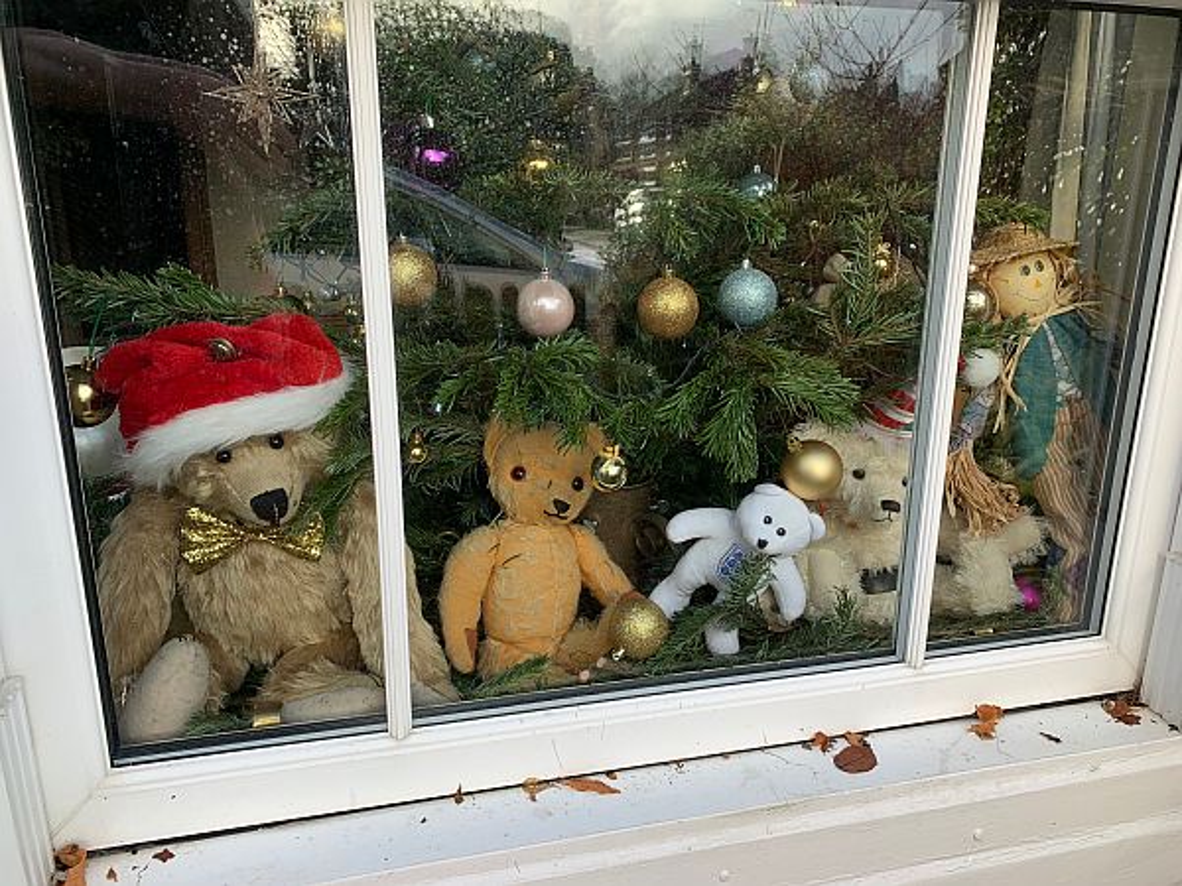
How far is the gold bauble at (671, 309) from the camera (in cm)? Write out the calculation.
Edges: (667, 268), (667, 341)
Real span ≈ 7.5 cm
Span in pixels = 341 - 268 = 73 px
Focal length ≈ 890 px
Distance from the camera = focal length × real span / span in pixels = 890 × 7.5 / 73 = 91.4 cm
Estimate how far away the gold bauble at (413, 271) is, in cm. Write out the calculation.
Edges: (404, 236), (404, 307)
Real span ≈ 6.4 cm
Span in pixels = 307 - 236 = 71 px
Distance from the camera = focal length × real span / span in pixels = 890 × 6.4 / 71 = 80.2 cm
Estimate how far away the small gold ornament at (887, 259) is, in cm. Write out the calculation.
Edges: (885, 241), (885, 277)
Real span ≈ 3.7 cm
Span in pixels = 277 - 241 = 36 px
Distance from the camera = focal length × real span / span in pixels = 890 × 3.7 / 36 = 91.5 cm
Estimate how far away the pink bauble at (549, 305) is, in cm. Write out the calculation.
Edges: (545, 272), (545, 338)
Real span ≈ 6.6 cm
Span in pixels = 338 - 272 = 66 px
Distance from the camera = focal length × real span / span in pixels = 890 × 6.6 / 66 = 89.0 cm
